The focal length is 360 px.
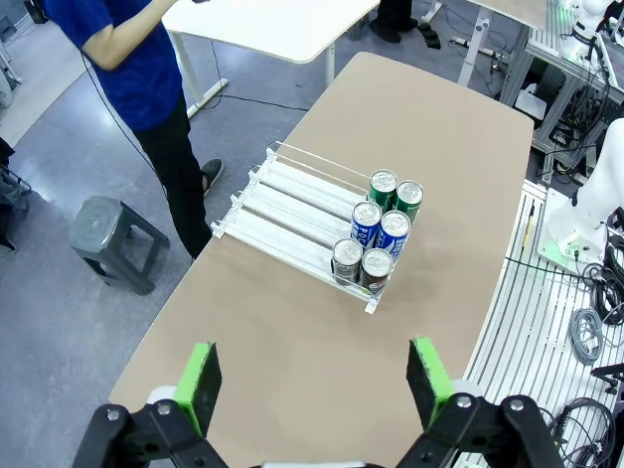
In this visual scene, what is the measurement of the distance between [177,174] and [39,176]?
173.8cm

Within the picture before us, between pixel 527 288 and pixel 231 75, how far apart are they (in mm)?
2285

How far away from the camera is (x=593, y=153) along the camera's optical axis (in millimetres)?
1773

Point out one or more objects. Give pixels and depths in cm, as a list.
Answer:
- grey stool [119,242]: 138.3 cm
- dispenser [282,201]: 79.1 cm

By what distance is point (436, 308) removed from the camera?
676 millimetres

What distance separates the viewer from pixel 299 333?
0.667m

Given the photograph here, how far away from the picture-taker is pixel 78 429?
129.9 centimetres

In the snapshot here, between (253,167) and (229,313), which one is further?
(253,167)

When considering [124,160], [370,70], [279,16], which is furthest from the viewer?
[124,160]

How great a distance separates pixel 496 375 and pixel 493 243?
1.027 feet

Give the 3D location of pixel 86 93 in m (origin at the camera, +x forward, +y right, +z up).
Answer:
(2.407, -1.874, 1.166)

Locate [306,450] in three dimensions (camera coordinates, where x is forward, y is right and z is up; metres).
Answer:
(0.567, -0.010, -0.392)

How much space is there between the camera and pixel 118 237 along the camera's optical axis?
1371 millimetres

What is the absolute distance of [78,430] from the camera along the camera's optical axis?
51.06 inches

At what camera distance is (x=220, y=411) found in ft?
1.977

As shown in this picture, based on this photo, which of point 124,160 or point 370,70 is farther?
point 124,160

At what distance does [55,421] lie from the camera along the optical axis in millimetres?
1304

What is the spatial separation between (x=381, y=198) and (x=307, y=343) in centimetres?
30.5
